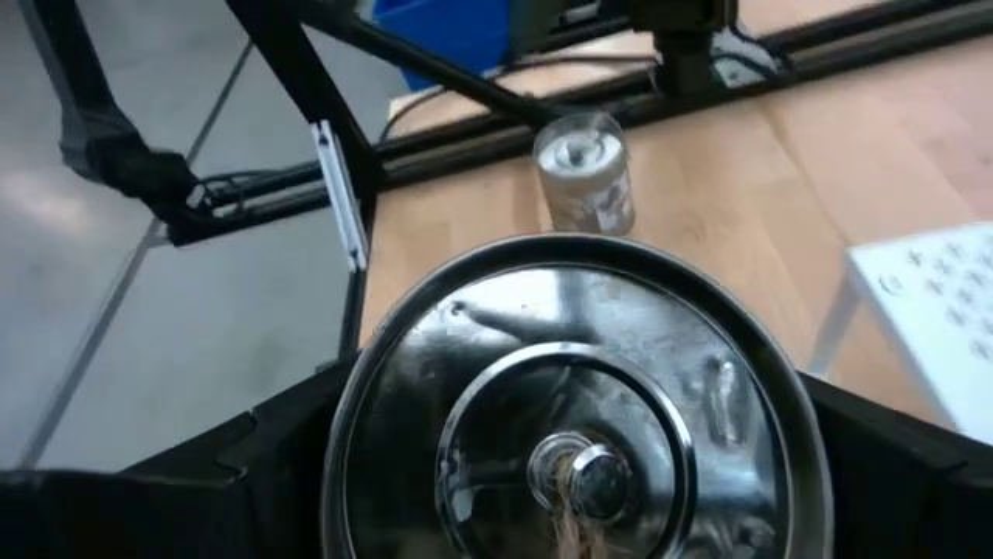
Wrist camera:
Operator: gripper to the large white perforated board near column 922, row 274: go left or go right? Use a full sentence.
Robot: In the photo, the large white perforated board near column 922, row 274 is found to the right of the gripper.
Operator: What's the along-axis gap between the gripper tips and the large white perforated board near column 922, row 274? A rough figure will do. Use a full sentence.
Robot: In the pointing direction, the distance still to close between the jaws and the large white perforated board near column 922, row 274 is 0.11 meters.
